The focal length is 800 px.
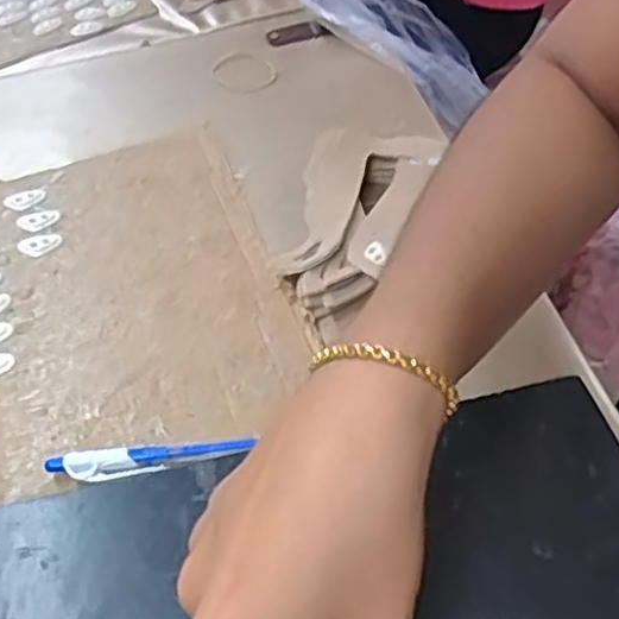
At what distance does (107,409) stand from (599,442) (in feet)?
0.72

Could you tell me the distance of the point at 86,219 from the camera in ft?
1.53

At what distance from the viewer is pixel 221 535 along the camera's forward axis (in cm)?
24.3

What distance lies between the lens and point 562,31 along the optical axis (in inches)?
13.69

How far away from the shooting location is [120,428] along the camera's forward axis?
1.221ft

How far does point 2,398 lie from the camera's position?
0.39 meters

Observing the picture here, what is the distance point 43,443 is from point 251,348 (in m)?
0.11

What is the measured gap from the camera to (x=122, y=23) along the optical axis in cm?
63.1

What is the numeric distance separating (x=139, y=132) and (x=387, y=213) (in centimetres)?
19.5

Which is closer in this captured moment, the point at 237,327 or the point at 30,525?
the point at 30,525

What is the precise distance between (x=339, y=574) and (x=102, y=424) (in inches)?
7.26

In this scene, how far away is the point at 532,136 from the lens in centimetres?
32.3

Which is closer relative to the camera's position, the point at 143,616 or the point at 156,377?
the point at 143,616

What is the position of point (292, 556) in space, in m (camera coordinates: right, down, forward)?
(-0.005, 0.068, 0.222)

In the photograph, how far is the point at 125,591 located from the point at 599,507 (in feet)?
0.60

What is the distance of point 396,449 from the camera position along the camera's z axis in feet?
0.76

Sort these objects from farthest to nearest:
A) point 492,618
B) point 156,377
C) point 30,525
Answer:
point 156,377, point 30,525, point 492,618

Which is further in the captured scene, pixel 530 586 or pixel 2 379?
pixel 2 379

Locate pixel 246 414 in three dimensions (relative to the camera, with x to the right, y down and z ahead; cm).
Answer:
(-2.9, 4.8, 37.3)

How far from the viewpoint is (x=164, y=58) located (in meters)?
0.59

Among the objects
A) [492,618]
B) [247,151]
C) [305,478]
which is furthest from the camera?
[247,151]

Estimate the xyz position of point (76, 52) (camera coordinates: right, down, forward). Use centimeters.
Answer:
(-17.8, -19.6, 60.7)

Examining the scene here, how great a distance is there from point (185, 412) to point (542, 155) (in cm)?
19.4
